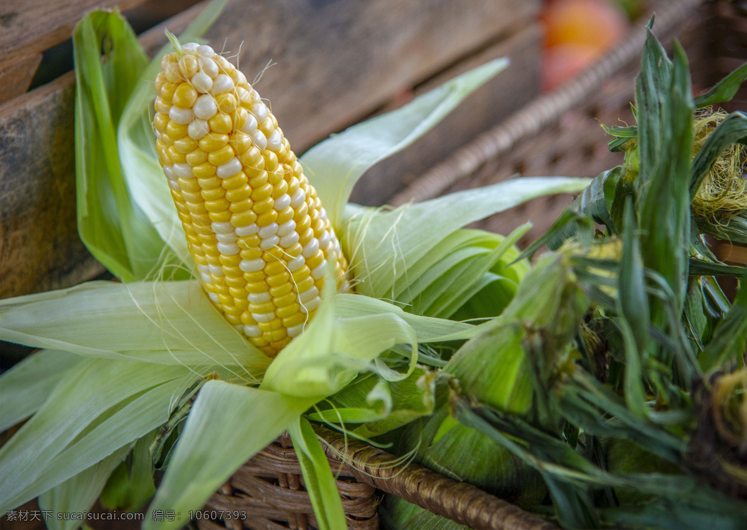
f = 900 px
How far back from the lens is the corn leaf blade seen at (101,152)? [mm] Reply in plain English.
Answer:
From the look of it, the corn leaf blade seen at (101,152) is 415 millimeters from the camera.
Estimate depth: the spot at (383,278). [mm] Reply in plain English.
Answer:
The photo places the spot at (383,278) at a depth of 385 millimeters.
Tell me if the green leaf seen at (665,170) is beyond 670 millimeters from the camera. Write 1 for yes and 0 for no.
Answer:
0
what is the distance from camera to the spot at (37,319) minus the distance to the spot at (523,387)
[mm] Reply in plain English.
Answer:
Along the optical axis, the spot at (37,319) is offset behind the spot at (523,387) by 70 millimeters.
